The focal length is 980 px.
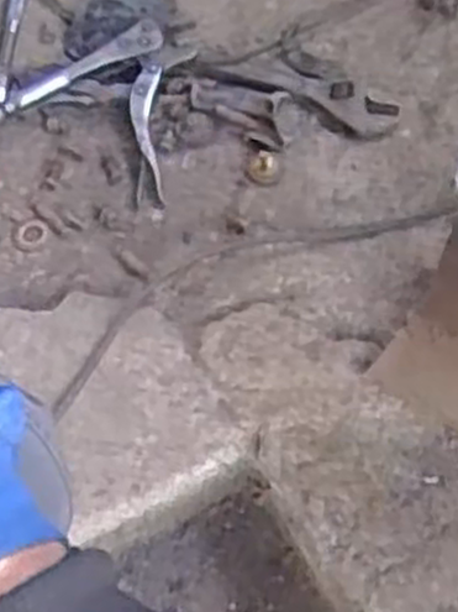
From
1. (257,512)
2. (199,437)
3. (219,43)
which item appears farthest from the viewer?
(219,43)

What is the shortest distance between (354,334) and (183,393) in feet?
0.47

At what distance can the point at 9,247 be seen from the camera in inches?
33.01

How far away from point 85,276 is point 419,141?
32.6 centimetres

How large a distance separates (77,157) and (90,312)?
17.9cm

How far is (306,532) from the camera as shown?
691mm

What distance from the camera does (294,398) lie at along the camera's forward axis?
734 mm

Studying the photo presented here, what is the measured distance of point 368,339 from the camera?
0.77 meters

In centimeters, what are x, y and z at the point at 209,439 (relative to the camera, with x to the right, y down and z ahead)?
(-1.4, 9.7, 72.5)

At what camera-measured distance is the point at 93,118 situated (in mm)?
904

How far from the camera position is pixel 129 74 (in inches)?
36.06

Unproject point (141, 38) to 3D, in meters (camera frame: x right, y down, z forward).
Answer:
(-0.082, -0.251, 0.924)

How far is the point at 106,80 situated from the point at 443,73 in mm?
324

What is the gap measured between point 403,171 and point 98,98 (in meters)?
0.29

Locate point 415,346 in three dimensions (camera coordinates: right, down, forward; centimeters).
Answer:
(14.2, 3.1, 74.3)

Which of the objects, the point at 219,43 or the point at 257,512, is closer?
the point at 257,512

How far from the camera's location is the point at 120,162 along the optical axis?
2.905 feet

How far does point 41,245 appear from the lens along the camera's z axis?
33.18 inches

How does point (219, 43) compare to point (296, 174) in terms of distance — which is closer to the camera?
point (296, 174)

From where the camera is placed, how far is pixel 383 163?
87.9cm

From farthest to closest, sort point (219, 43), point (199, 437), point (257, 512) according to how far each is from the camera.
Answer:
1. point (219, 43)
2. point (257, 512)
3. point (199, 437)

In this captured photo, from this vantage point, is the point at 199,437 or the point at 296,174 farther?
the point at 296,174

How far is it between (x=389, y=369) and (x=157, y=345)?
179 millimetres
